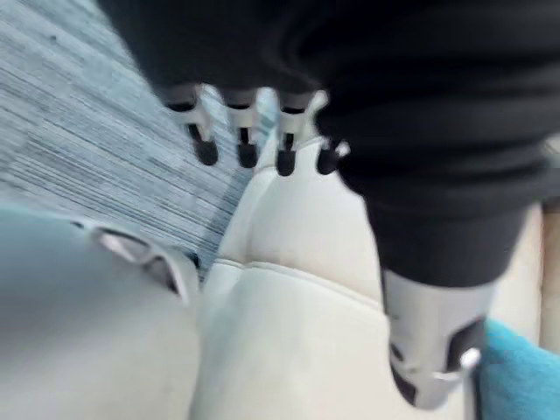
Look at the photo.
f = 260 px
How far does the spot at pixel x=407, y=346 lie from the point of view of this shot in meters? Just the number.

0.076

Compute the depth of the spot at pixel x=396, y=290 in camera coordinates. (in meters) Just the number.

0.067

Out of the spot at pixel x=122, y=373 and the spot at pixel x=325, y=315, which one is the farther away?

spot at pixel x=325, y=315

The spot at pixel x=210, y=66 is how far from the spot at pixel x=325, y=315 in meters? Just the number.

0.223

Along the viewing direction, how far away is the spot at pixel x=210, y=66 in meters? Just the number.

0.073

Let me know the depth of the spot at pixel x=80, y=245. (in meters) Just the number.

0.120

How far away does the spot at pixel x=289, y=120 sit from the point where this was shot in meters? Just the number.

0.143

